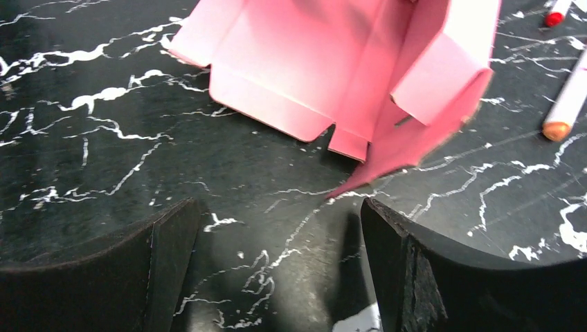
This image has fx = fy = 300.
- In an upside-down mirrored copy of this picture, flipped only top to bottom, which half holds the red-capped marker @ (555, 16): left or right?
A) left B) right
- B)
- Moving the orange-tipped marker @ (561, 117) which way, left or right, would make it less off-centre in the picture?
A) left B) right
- A)
